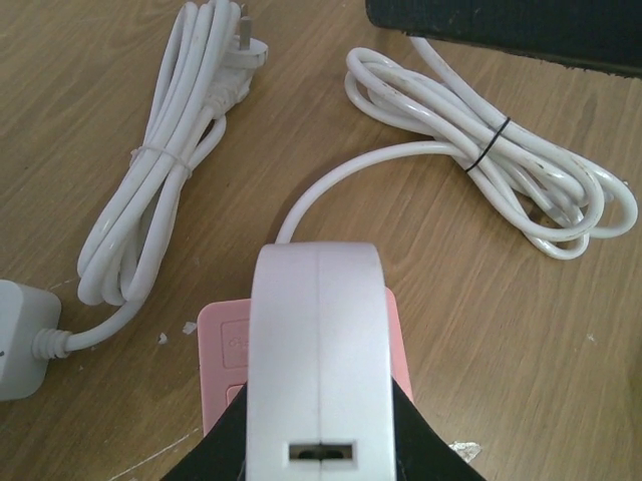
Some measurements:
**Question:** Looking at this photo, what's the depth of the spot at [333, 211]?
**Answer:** approx. 22.3cm

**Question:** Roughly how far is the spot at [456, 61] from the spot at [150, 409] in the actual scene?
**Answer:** approx. 27.9cm

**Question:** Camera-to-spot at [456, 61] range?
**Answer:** approx. 26.8cm

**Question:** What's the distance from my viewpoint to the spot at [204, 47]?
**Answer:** approx. 19.1cm

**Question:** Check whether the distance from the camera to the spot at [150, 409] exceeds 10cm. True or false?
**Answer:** true

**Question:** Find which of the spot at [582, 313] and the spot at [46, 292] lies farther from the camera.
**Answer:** the spot at [582, 313]

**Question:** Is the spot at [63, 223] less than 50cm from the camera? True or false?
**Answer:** true

